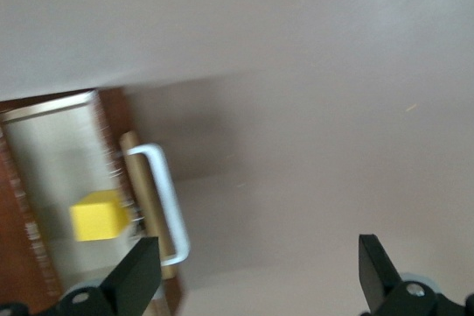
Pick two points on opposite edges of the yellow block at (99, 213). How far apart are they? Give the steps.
True span ≈ 6.4 cm
Endpoints: (96, 192), (104, 239)
Span in pixels = √((104 - 96)² + (239 - 192)²) = 48 px
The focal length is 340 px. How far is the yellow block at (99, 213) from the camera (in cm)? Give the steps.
Depth = focal length × true span / span in pixels = 340 × 6.4 / 48 = 45.3 cm
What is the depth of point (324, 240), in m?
0.602
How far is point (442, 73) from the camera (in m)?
0.547
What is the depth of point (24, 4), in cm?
54.7
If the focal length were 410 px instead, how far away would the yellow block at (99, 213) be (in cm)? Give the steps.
Depth = focal length × true span / span in pixels = 410 × 6.4 / 48 = 54.7 cm
